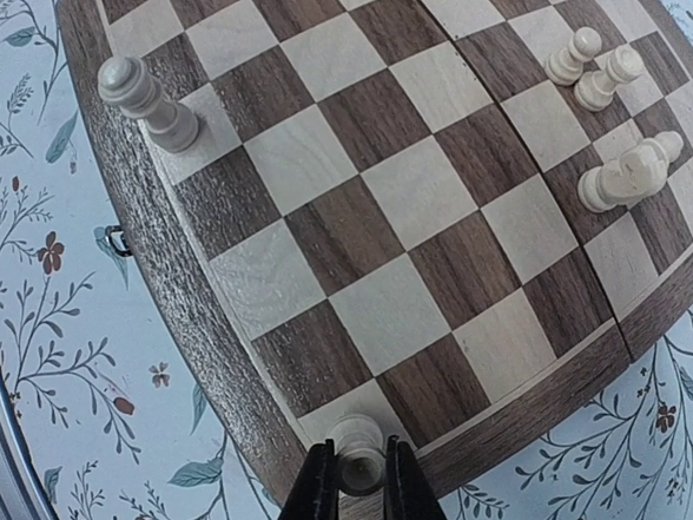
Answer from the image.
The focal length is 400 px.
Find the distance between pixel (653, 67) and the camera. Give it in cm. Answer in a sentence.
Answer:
From the lens, pixel (653, 67) is about 13.6 centimeters away.
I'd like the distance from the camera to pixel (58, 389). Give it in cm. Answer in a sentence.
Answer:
Pixel (58, 389) has a depth from the camera of 15.2 centimeters.
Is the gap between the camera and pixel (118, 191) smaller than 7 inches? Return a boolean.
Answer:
true
